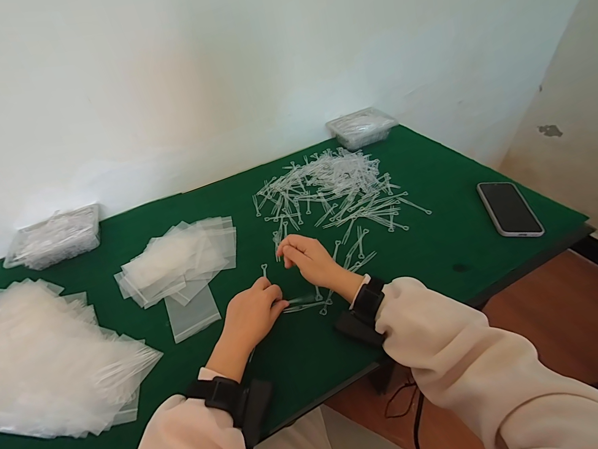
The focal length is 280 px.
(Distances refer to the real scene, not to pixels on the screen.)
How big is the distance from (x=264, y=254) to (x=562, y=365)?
1277 millimetres

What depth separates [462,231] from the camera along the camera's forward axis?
22.41 inches

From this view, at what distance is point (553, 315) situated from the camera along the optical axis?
110.0 centimetres

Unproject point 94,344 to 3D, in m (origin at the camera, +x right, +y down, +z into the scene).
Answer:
(-0.329, 0.193, 0.449)

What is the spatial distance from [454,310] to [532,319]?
41.99 inches

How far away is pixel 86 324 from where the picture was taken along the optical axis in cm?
46.5

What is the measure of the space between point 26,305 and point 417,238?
0.735 meters

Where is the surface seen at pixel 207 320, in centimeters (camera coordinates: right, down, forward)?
(-15.9, 16.6, 48.6)

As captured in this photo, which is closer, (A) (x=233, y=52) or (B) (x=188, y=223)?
(B) (x=188, y=223)

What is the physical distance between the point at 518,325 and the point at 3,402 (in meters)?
1.526

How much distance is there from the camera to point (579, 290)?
3.768ft

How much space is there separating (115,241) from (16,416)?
0.357 metres

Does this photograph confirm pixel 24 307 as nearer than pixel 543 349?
Yes

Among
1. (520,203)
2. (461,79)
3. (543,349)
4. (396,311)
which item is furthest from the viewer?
(543,349)

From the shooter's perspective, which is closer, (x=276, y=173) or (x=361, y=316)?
(x=361, y=316)

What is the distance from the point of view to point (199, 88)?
2.438 feet

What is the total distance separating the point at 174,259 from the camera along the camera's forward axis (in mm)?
578

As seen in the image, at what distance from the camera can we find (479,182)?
0.643m

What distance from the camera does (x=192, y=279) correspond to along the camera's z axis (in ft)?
1.801

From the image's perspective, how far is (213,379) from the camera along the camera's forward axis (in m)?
0.361

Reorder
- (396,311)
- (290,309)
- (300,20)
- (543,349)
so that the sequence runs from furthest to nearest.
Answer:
(543,349) → (300,20) → (290,309) → (396,311)

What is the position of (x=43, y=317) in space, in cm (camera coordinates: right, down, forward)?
(-41.3, 15.0, 45.2)

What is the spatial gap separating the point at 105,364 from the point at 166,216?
0.336 metres
